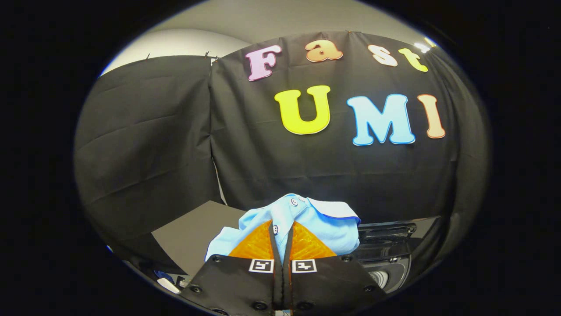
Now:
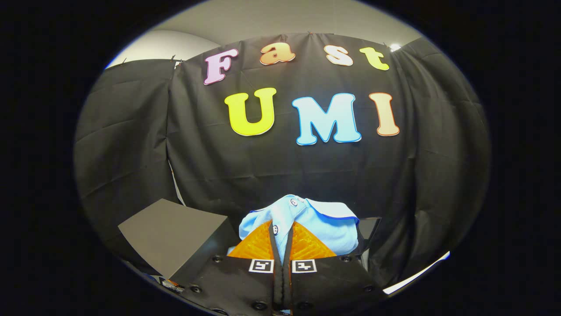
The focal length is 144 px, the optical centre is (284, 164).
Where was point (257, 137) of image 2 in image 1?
[311, 136]
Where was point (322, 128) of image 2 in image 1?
[379, 128]
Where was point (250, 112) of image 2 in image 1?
[304, 109]
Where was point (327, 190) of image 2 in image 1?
[380, 192]
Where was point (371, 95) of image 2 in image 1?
[419, 97]
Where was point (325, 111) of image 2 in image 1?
[381, 111]
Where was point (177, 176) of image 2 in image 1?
[221, 175]
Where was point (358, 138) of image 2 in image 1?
[412, 139]
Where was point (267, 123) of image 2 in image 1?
[322, 122]
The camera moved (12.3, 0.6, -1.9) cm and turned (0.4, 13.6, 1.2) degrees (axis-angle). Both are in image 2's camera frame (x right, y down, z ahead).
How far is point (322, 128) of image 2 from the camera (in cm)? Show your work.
Same point in image 1: (379, 128)
Lens distortion: too large to triangulate
Depth ≈ 71.2 cm
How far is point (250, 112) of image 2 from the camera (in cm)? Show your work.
Same point in image 1: (304, 109)
Lens distortion: too large to triangulate
Depth ≈ 76.8 cm
